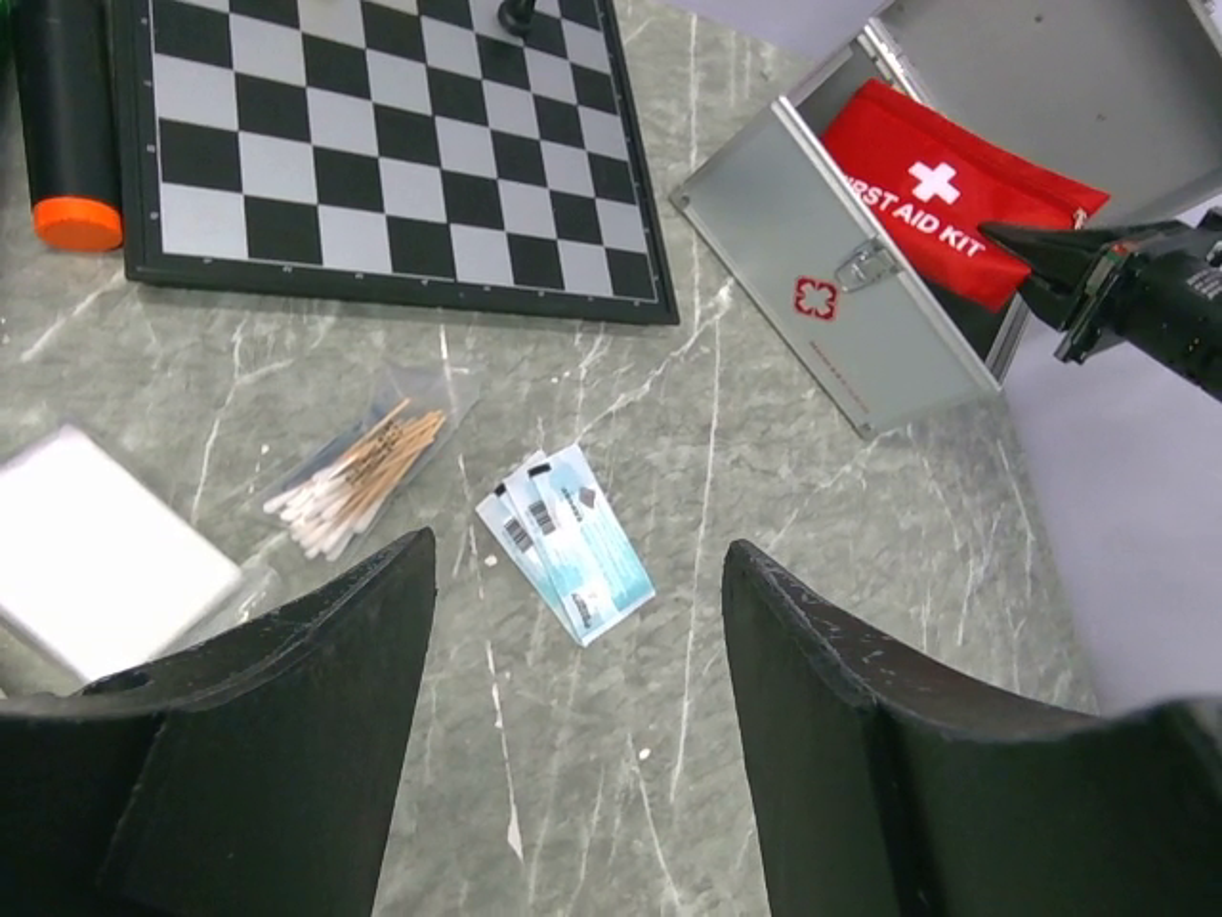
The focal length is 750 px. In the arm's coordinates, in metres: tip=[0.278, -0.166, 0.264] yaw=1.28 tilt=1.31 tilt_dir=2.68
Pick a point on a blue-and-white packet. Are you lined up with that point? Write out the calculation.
Blue-and-white packet: pixel (596, 572)
Going straight down, the gripper lands at: (302, 663)
Error right in the image ≈ 0.151 m
Error up in the image ≈ 0.063 m
Image right, in the arm's axes = (cos(yaw), sin(yaw)) = (cos(1.28), sin(1.28)) = (0.287, 0.958)
Image up, in the arm's axes = (-sin(yaw), cos(yaw)) = (-0.958, 0.287)
Move = error right × image right + error up × image up = 0.151 × (0.287, 0.958) + 0.063 × (-0.958, 0.287) = (-0.017, 0.163) m
New position = tip + move = (0.278, -0.166) + (-0.017, 0.163) = (0.261, -0.003) m
Length of the move = √((-0.017)² + 0.163²) = 0.164 m
Lined up (within 0.02 m)? 0.164 ≥ 0.02, so no
